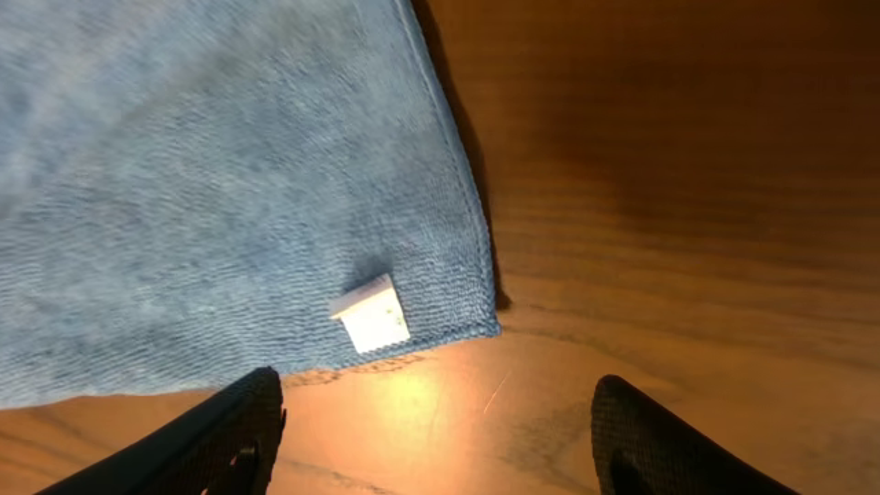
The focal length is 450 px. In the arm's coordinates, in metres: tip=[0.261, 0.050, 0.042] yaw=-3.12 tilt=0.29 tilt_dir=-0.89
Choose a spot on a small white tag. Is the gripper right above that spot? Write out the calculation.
Small white tag: pixel (367, 310)
Where the gripper would land: (466, 316)
Offset right in the picture: about -0.035 m
Offset up in the picture: about 0.000 m
Picture right, in the arm's axes = (cos(yaw), sin(yaw)) = (cos(-3.12), sin(-3.12)) = (-1.000, -0.022)
Picture up, in the arm's axes = (-sin(yaw), cos(yaw)) = (0.022, -1.000)
Move = offset right * picture right + offset up * picture up = -0.035 * (-1.000, -0.022) + 0.000 * (0.022, -1.000) = (0.035, 0.001) m
Target = tip + move = (0.261, 0.050) + (0.035, 0.001) = (0.296, 0.051) m
Distance to move = sqrt(0.035^2 + 0.001^2) = 0.035 m
Lined up (within 0.02 m)? 0.035 >= 0.02, so no
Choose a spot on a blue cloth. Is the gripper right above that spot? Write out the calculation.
Blue cloth: pixel (237, 172)
Where the gripper would land: (466, 316)
Offset right in the picture: about -0.082 m
Offset up in the picture: about 0.047 m
Picture right, in the arm's axes = (cos(yaw), sin(yaw)) = (cos(-3.12), sin(-3.12)) = (-1.000, -0.022)
Picture up, in the arm's axes = (-sin(yaw), cos(yaw)) = (0.022, -1.000)
Move = offset right * picture right + offset up * picture up = -0.082 * (-1.000, -0.022) + 0.047 * (0.022, -1.000) = (0.083, -0.045) m
Target = tip + move = (0.261, 0.050) + (0.083, -0.045) = (0.344, 0.005) m
Distance to move = sqrt(0.083^2 + (-0.045)^2) = 0.094 m
Lined up (within 0.02 m)? 0.094 >= 0.02, so no
